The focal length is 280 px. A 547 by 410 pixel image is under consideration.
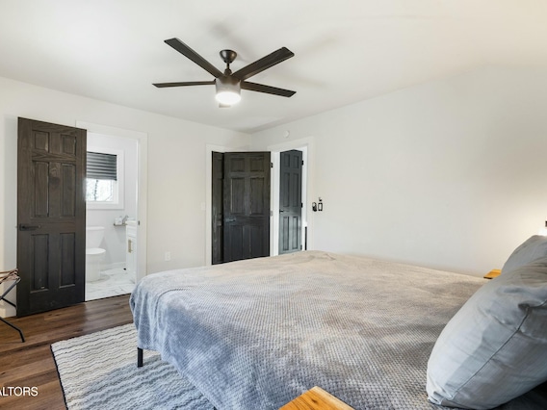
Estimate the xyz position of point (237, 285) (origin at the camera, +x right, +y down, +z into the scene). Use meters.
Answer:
(-0.23, 0.50, 1.73)

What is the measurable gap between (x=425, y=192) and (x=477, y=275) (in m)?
0.89

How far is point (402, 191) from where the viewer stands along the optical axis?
3.19m

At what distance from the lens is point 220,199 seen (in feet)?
15.4

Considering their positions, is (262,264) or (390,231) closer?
(262,264)

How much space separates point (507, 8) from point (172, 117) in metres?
3.83

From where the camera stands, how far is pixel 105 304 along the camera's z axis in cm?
328

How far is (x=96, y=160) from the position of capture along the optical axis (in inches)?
198

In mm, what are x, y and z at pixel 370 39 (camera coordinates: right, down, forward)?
(738, -1271, 2202)

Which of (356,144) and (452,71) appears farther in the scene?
(356,144)

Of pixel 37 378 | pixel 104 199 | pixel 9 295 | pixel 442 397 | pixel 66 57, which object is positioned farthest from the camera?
pixel 104 199

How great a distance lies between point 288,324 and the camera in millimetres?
1196

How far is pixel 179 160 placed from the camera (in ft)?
14.1

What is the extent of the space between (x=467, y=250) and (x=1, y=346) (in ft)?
13.7

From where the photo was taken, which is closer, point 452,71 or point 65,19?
point 65,19

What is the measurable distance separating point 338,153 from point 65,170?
3.35 meters

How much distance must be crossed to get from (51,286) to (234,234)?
8.16ft

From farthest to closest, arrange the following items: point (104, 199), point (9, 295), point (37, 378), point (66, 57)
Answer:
point (104, 199)
point (9, 295)
point (66, 57)
point (37, 378)

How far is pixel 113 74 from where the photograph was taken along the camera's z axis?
2.73m

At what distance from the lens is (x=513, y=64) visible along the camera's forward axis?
96.0 inches

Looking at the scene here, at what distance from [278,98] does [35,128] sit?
8.96ft

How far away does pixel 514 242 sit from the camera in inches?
97.8

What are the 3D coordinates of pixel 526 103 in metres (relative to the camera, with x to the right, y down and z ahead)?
(2.08, -0.84, 2.43)
